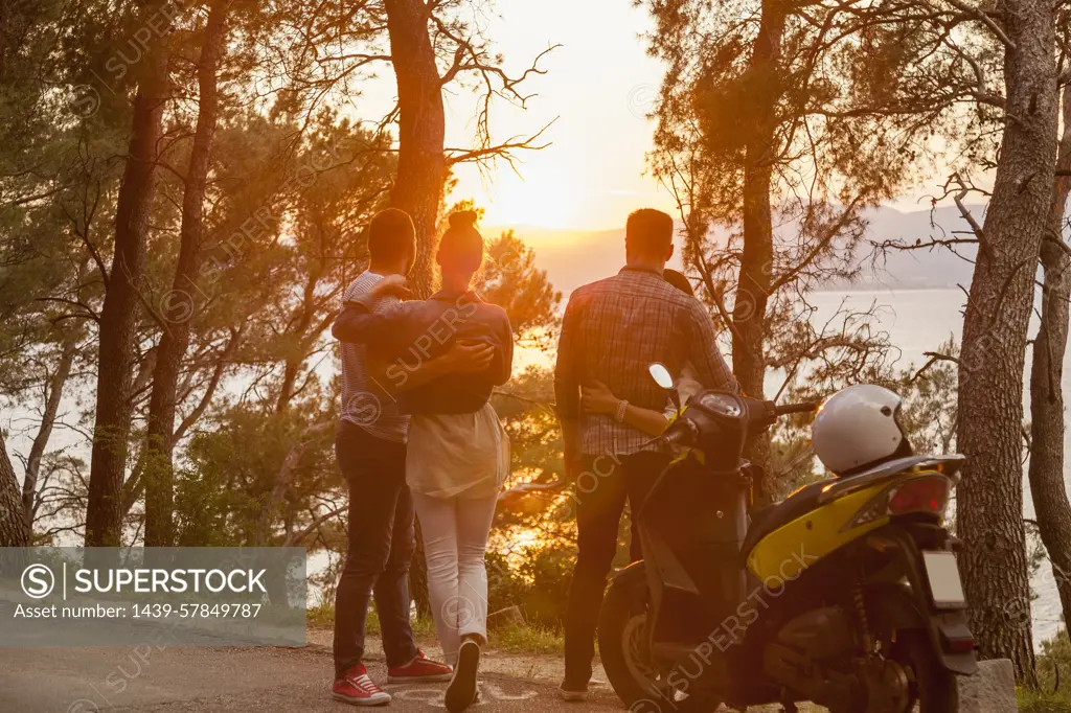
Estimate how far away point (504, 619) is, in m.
8.820
